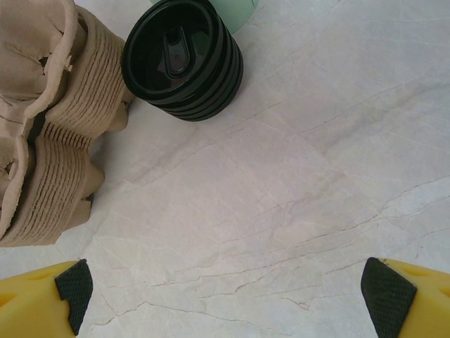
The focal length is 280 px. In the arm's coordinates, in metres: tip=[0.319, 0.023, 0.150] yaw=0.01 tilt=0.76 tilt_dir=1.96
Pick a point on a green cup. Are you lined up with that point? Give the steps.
Green cup: pixel (235, 12)
Spot straight below the gripper: (284, 251)
Offset right in the picture ≈ -0.027 m
Offset up in the picture ≈ 0.216 m
Picture right, in the arm's axes = (cos(yaw), sin(yaw)) = (cos(0.01), sin(0.01)) = (1.000, 0.010)
Picture up, in the arm's axes = (-sin(yaw), cos(yaw)) = (-0.010, 1.000)
Move = offset right × picture right + offset up × picture up = -0.027 × (1.000, 0.010) + 0.216 × (-0.010, 1.000) = (-0.029, 0.216) m
New position = tip + move = (0.319, 0.023) + (-0.029, 0.216) = (0.290, 0.239) m
Distance to move = √((-0.029)² + 0.216²) = 0.218 m
Lined up (within 0.02 m)? 0.218 ≥ 0.02, so no
